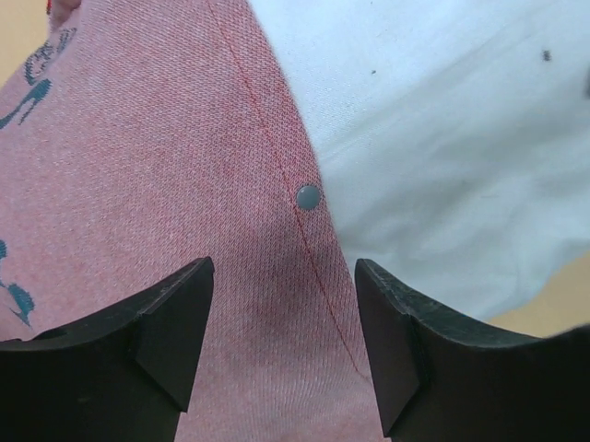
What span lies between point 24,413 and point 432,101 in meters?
0.173

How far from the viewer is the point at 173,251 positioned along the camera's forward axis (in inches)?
6.69

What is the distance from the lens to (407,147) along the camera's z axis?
16.7cm

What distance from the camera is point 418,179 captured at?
17.3 centimetres

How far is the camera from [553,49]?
6.45 inches

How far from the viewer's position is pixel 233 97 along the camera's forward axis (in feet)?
0.521

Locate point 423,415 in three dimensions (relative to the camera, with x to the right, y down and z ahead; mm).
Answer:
(27, 41, 75)

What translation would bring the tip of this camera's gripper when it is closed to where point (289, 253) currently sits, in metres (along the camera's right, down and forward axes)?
(0.003, -0.002, 0.017)

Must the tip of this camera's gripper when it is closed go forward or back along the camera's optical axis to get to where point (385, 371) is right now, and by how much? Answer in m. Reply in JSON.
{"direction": "back", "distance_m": 0.046}

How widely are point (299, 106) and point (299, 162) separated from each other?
24 mm

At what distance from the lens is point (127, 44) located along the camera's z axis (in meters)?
0.175

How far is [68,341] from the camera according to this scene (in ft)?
0.221

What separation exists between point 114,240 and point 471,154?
0.591 feet

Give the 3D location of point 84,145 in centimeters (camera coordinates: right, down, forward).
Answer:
(-10.6, -3.9, 18.0)

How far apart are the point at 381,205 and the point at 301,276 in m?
0.051

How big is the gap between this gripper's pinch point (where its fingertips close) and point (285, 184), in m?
0.035

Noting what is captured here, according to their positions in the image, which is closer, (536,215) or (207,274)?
(207,274)

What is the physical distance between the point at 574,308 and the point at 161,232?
13.61 inches

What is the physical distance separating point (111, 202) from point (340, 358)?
13.9cm

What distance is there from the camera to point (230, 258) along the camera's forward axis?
16.7 cm

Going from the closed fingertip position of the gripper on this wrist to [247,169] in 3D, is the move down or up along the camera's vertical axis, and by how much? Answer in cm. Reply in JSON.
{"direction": "up", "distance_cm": 4.0}

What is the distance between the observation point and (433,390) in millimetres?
68

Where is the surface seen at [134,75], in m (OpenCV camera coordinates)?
(-0.077, -0.071, 0.172)
